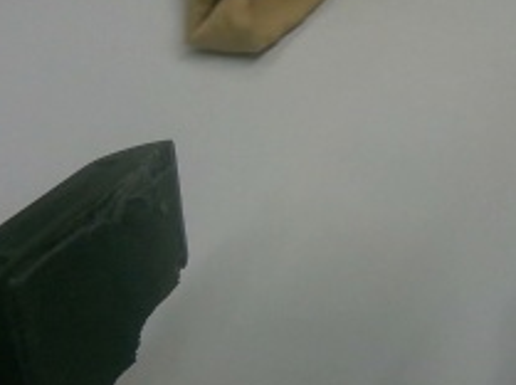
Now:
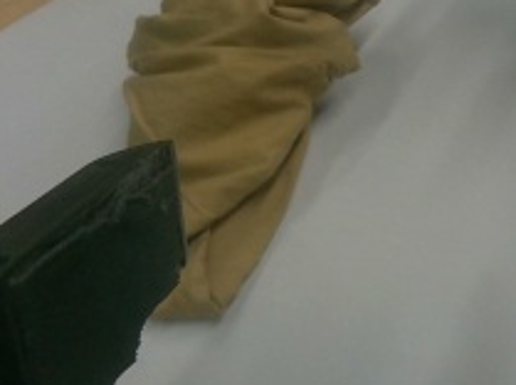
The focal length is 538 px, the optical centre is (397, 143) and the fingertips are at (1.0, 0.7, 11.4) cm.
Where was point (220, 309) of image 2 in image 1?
[259, 48]
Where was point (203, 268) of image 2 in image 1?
[247, 5]
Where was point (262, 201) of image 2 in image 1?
out of view
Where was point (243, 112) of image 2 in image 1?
out of view
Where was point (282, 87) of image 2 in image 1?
out of view
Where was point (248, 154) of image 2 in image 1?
out of view
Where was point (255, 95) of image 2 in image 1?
out of view
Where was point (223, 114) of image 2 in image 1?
out of view
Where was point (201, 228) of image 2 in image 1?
out of view
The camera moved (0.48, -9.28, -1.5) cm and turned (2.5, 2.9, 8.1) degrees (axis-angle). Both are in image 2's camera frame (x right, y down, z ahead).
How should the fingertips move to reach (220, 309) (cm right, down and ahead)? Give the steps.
Match in image 1: (259, 48)
Lens distortion: small
Without the rotation = (259, 48) rotated by (-2.5, -2.9, -8.1) degrees = (220, 93)
Disparity in y = 93 - 309 = -216 px
Pixels from centre = 93 - 143 = -50 px
Depth = (focal length * move down - pixels from centre * move ahead) / disparity = (538 * (-9.28) - (-50) * (-1.5)) / (-216) = (-4992.64 - 75) / (-216) = -5067.64 / (-216) = 23.5 cm
Right of the camera = (x - centre x) * depth / focal length = (220 - 397) * 23.5 / 538 = -7.7 cm
Down from the camera = (y - centre y) * depth / focal length = (309 - 143) * 23.5 / 538 = 7.3 cm
Offset = (right, down, depth) - fingertips = (-7.7, 7.3, 23.5) - (1.0, 0.7, 11.4) = (-8.7, 6.6, 12.1) cm
Between the fingers? no
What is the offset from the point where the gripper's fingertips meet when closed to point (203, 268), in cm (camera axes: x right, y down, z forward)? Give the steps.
Match in image 1: (247, 5)
Lens distortion: small
Without the rotation = (247, 5) rotated by (-2.5, -2.9, -8.1) degrees = (202, 52)
Disparity in y = 52 - 268 = -216 px
Pixels from centre = 52 - 143 = -91 px
Depth = (focal length * move down - pixels from centre * move ahead) / disparity = (538 * (-9.28) - (-91) * (-1.5)) / (-216) = (-4992.64 - 136.5) / (-216) = -5129.14 / (-216) = 23.7 cm
Right of the camera = (x - centre x) * depth / focal length = (203 - 397) * 23.7 / 538 = -8.5 cm
Down from the camera = (y - centre y) * depth / focal length = (268 - 143) * 23.7 / 538 = 5.5 cm
Offset = (right, down, depth) - fingertips = (-8.5, 5.5, 23.7) - (1.0, 0.7, 11.4) = (-9.5, 4.8, 12.3) cm
Between the fingers? no
